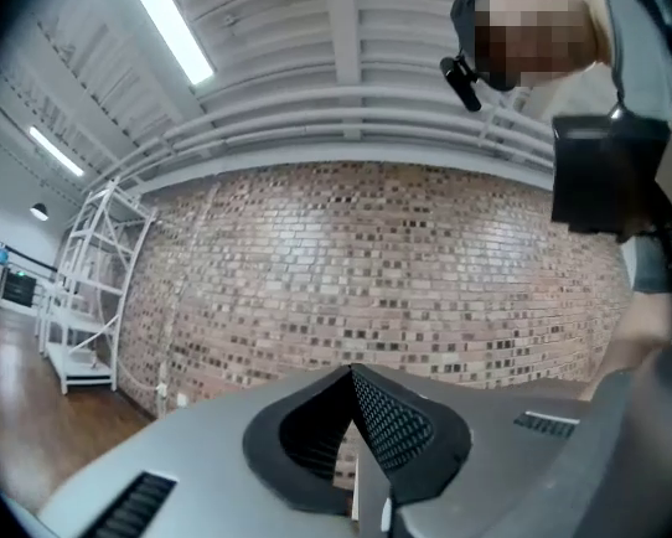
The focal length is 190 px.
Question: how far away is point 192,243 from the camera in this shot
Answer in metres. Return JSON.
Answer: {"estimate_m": 1.44}

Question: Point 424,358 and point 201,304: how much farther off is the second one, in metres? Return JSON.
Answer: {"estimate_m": 0.32}

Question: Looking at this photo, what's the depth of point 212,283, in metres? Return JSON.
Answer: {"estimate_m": 1.28}

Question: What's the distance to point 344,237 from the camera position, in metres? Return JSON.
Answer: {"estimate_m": 1.23}

